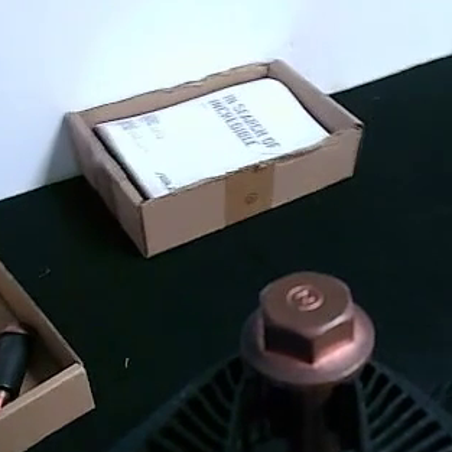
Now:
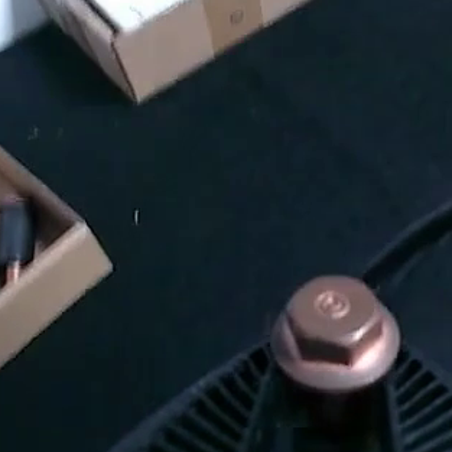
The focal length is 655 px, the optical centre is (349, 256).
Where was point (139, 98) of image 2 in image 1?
[149, 253]
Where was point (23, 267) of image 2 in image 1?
[9, 397]
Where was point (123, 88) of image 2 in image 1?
[137, 243]
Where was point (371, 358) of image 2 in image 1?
moved
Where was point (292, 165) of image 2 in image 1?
hidden
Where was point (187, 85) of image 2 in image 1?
[195, 249]
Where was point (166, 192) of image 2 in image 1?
[159, 343]
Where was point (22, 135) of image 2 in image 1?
[34, 270]
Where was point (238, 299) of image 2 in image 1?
out of view
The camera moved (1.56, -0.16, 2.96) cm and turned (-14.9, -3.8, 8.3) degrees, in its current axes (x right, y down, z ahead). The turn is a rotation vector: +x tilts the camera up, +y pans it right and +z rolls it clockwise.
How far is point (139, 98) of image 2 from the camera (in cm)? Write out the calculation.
Same point in image 1: (149, 253)
Lens distortion: small
With the camera's turn undone = (149, 253) rotated by (14.9, 3.8, -8.3) degrees = (180, 107)
Disparity in x = 180 - 139 = 41 px
Pixels from centre = 180 - 349 = -169 px
Depth = (focal length * move right - pixels from centre * move ahead) / disparity = (655 * 1.56 - (-169) * 2.96) / 41 = (1021.8 - (-500.24)) / 41 = 1522.04 / 41 = 37.1 cm
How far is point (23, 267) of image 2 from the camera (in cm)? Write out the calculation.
Same point in image 1: (9, 397)
Lens distortion: small
With the camera's turn undone = (9, 397) rotated by (14.9, 3.8, -8.3) degrees = (82, 265)
Disparity in x = 82 - 23 = 59 px
Pixels from centre = 82 - 349 = -267 px
Depth = (focal length * move right - pixels from centre * move ahead) / disparity = (655 * 1.56 - (-267) * 2.96) / 59 = (1021.8 - (-790.32)) / 59 = 1812.12 / 59 = 30.7 cm
